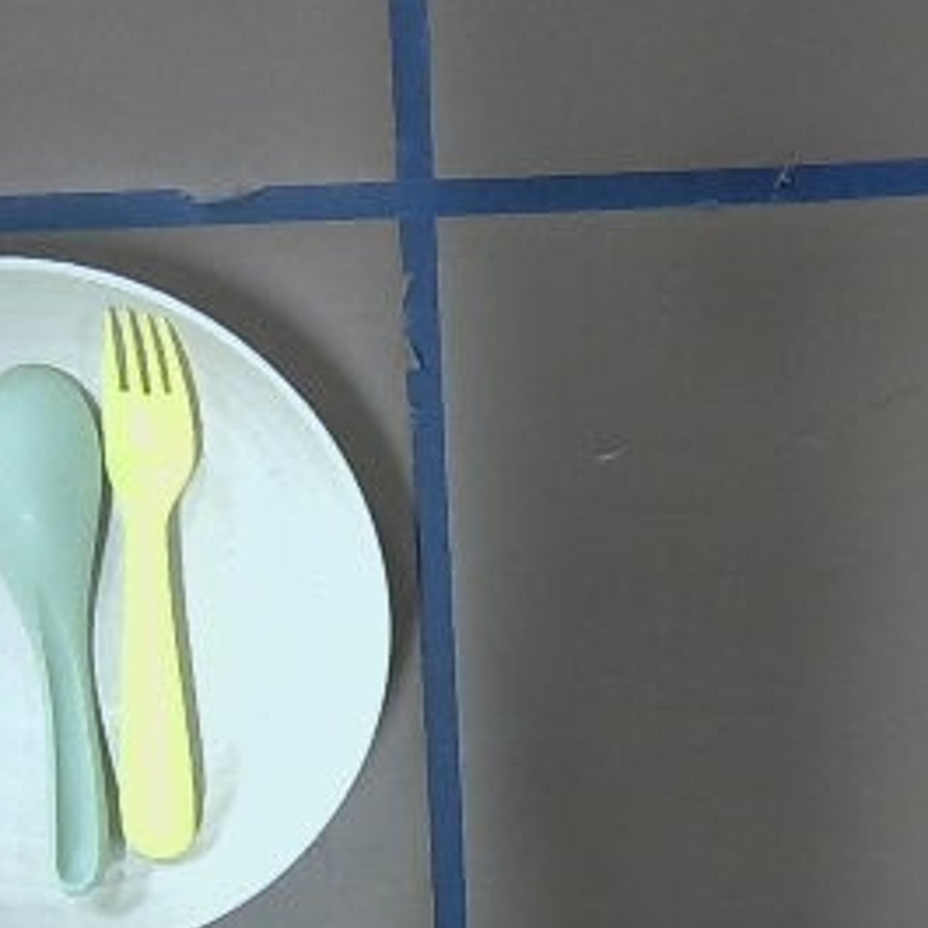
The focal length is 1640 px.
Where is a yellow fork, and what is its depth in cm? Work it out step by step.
Position in the image: (155, 600)
Edge pixels: (152, 313), (152, 859)
Size in the image = 859 - 313 = 546 px
Physical size ≈ 15.7 cm
Depth = focal length × physical size / size in the image = 1640 × 15.7 / 546 = 47.2 cm
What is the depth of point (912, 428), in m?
0.46
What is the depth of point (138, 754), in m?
0.47
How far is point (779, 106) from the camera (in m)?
0.44
